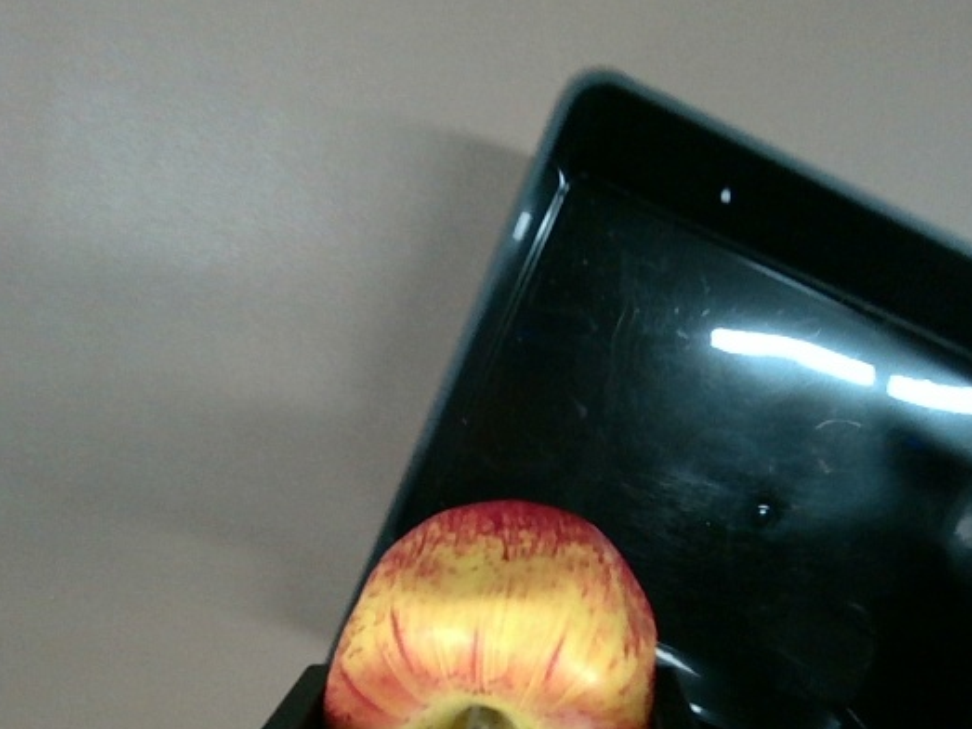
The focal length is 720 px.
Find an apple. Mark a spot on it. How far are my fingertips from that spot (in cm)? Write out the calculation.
Where the fingertips would meet: at (490, 723), depth ≈ 16.4 cm
Apple: at (487, 696), depth ≈ 12.5 cm
Ahead = object depth − fingertip depth = 12.5 − 16.4 = -3.9 cm
Right of the fingertips ≈ 0.2 cm
Down from the fingertips ≈ -2.0 cm
Total distance = √(ahead² + right² + down²) = √((-3.9)² + 0.2² + (-2.0)²) = 4.4 cm
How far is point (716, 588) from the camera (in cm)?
35.4
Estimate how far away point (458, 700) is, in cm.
12.6
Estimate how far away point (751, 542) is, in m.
0.35
